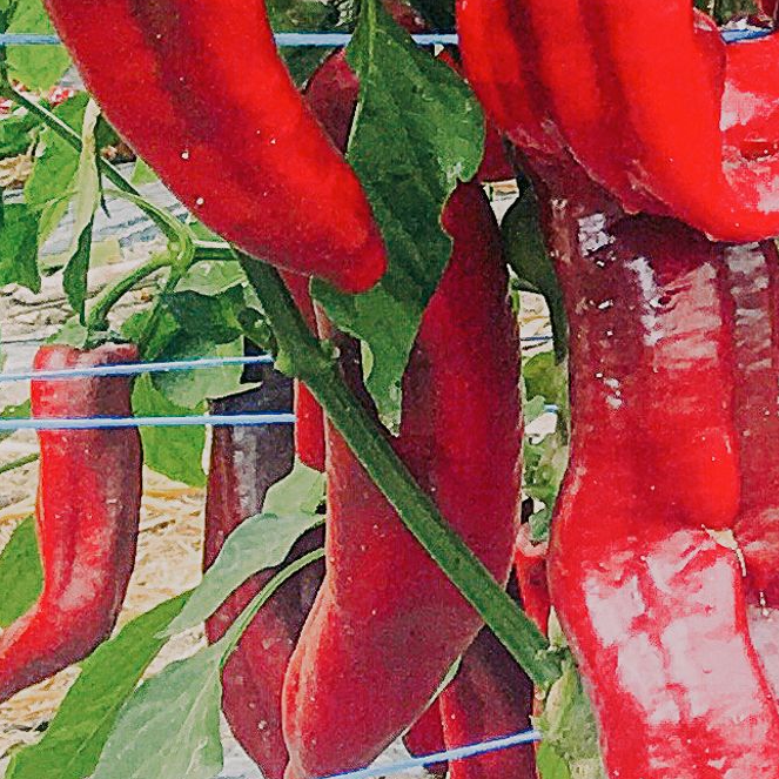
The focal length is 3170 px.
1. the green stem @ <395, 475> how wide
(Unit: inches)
0.3 in.
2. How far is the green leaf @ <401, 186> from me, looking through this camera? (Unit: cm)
63.5 cm.
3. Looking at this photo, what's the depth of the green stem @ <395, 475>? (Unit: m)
0.673 m.
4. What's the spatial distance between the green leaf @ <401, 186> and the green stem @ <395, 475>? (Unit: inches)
3.0 in.
